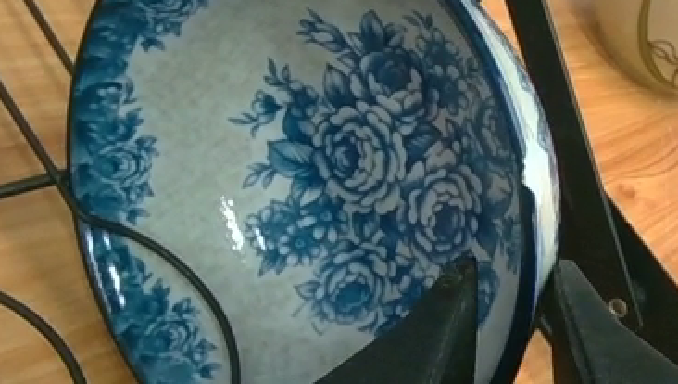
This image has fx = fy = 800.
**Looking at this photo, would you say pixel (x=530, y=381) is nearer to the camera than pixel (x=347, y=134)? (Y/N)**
N

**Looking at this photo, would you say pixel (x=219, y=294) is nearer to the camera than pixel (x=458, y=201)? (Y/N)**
N

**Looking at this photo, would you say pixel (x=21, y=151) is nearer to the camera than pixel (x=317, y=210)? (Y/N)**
N

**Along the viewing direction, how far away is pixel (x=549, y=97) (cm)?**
20.3 centimeters

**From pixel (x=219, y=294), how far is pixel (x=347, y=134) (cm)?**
4.9 centimeters

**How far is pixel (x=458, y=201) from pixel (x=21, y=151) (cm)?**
12.3 centimeters

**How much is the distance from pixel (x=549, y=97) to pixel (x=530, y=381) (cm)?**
10.0 centimeters

